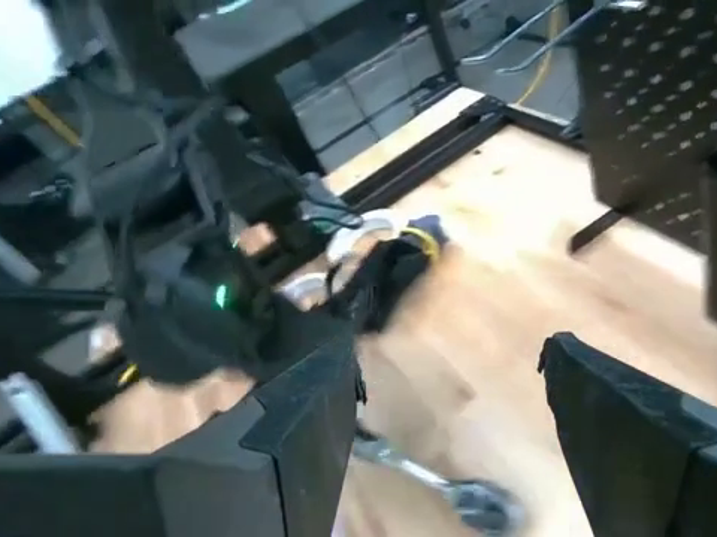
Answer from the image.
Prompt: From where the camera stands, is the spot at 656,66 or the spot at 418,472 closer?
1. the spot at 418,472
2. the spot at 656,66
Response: 2. the spot at 656,66

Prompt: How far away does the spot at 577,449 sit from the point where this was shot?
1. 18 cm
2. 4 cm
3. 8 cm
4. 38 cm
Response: 3. 8 cm

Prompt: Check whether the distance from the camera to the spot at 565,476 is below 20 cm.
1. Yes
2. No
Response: 2. No

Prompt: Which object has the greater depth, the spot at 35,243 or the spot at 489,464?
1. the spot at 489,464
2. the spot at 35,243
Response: 2. the spot at 35,243

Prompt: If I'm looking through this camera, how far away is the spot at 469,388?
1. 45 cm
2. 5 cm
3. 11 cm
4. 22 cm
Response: 1. 45 cm

